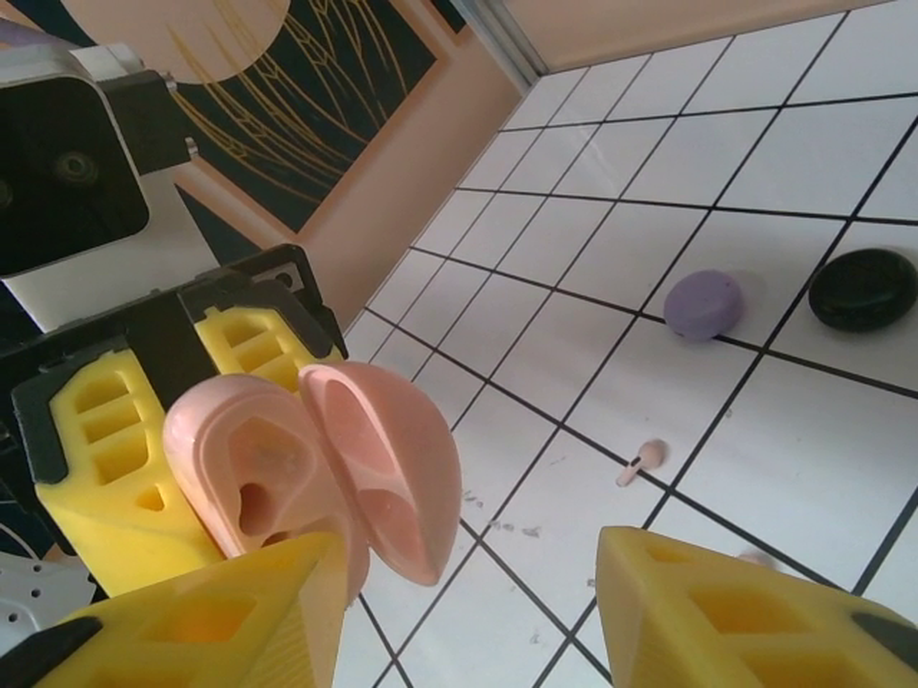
Seen from the camera, the case at (309, 459) lies at a depth of 97 mm.
Horizontally, the case at (309, 459) is offset from the gripper to the left.
